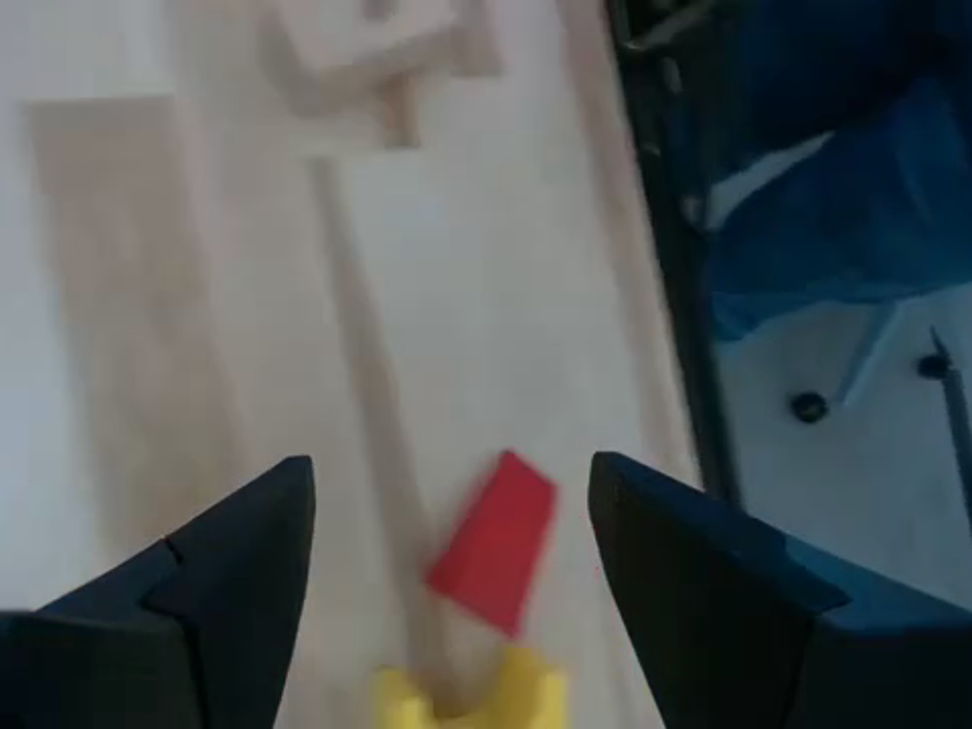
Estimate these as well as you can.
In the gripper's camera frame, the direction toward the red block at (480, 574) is down.
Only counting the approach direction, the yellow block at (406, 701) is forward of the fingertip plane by 6.9 centimetres.
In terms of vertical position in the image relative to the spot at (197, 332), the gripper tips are further down.
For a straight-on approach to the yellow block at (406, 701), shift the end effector 0.5 centimetres to the left and 12.0 centimetres down.
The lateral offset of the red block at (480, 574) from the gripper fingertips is 2.1 centimetres to the right.
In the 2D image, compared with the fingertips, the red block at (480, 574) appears lower.
